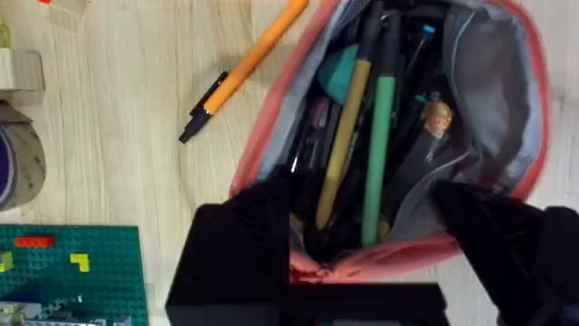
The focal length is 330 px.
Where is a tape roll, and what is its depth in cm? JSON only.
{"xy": [18, 163], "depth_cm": 26.7}
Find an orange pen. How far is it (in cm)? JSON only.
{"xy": [250, 63], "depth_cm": 23.9}
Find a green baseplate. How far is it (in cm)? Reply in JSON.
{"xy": [68, 272], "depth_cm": 29.7}
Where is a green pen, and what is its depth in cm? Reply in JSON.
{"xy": [379, 149], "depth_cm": 21.1}
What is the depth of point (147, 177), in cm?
27.6
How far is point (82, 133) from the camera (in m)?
0.28
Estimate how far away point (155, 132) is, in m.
0.27
